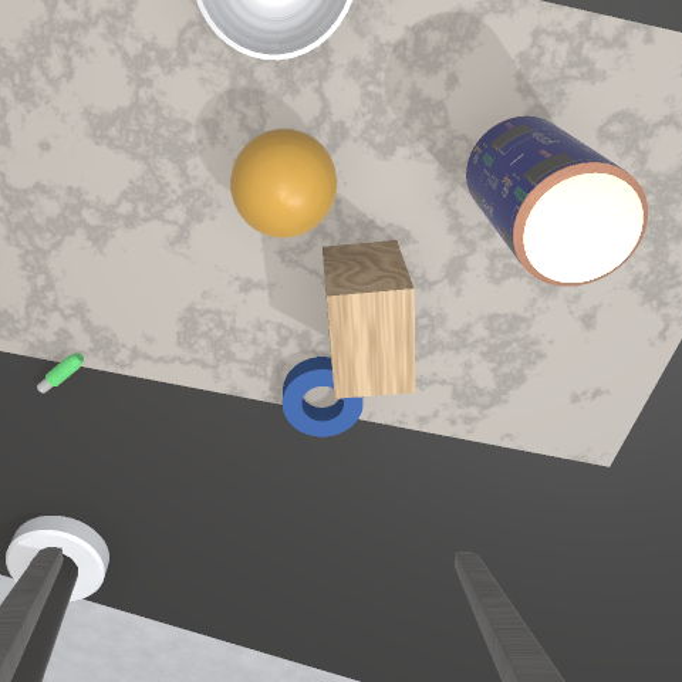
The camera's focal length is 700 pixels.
how far is the block in front of gripper along the direction its pointing
Answer:
29.0cm
how far is point <422, 137> in front of gripper along the direction its pointing
Answer:
35.0cm
how far is the ball in front of gripper along the direction its pointing
Answer:
29.2cm
how far is the roll of tape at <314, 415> in front of gripper along the direction its pointing
Answer:
38.4cm
how far is the plug in front of gripper along the direction its pointing
Answer:
38.5cm
how far is the can in front of gripper along the direction its pointing
Answer:
23.0cm
how much to nudge the hand left or right for the plug
Answer:
15.4cm to the left
How much do I need to move up or down, in my own frame, to center the gripper on the ball?
Answer:
5.3cm up
